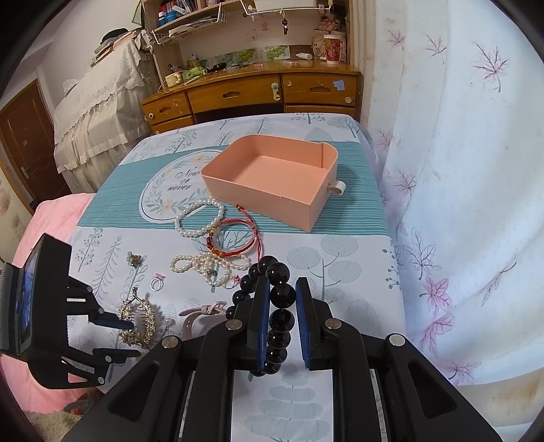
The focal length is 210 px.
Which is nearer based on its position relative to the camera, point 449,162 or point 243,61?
point 449,162

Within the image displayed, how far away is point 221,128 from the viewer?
48.3 centimetres

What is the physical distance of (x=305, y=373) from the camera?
0.530ft

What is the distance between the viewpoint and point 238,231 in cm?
26.9

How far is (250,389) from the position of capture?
155mm

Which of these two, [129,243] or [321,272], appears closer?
[321,272]

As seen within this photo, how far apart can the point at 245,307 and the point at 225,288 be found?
0.144 metres

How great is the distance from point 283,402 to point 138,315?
0.652 feet

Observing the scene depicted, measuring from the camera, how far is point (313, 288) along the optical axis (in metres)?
0.213

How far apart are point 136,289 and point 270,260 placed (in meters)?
0.224

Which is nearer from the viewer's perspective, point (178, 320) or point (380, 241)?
point (178, 320)

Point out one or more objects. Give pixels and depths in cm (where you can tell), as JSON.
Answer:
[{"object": "red cord bracelet", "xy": [235, 235]}, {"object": "pearl bracelet", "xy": [201, 218]}, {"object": "pink tray", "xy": [258, 197], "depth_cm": 25.3}, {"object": "black bead bracelet", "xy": [277, 272]}, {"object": "cloth", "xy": [347, 258], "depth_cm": 22.9}]

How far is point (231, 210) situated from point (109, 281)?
23.3 cm

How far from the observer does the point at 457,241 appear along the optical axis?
24.3 cm

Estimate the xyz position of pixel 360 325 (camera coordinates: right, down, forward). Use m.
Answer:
(0.079, 0.090, 0.182)

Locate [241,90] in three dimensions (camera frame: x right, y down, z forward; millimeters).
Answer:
(-188, -679, 812)

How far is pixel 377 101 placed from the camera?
0.511 m

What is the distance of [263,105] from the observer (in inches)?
34.10
